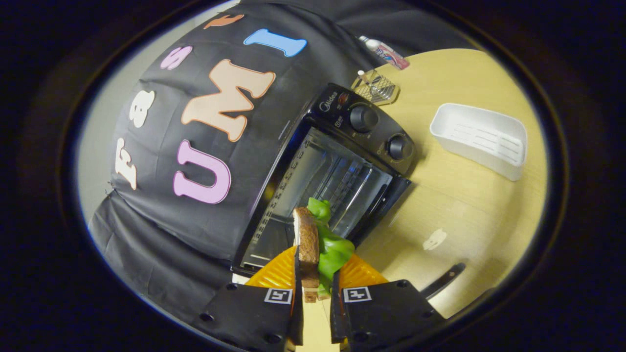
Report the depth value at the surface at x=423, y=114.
Somewhere near 24.4 cm.
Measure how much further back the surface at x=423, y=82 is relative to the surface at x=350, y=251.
The surface at x=423, y=82 is 15.4 cm farther back.
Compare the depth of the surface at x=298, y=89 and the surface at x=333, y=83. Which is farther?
The farther one is the surface at x=298, y=89.
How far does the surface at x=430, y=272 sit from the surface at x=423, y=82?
~45.8 cm
